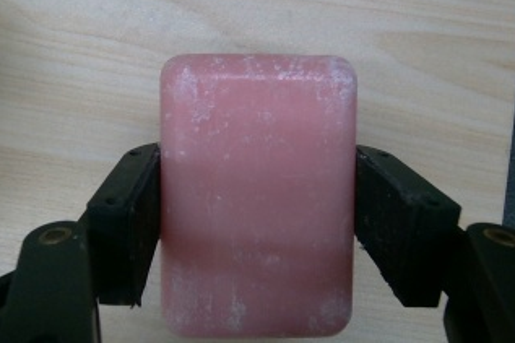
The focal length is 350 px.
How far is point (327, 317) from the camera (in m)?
0.08
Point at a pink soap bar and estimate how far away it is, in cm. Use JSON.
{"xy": [259, 109], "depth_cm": 7.9}
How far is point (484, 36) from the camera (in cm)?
13.9
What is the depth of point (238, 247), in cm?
7.8
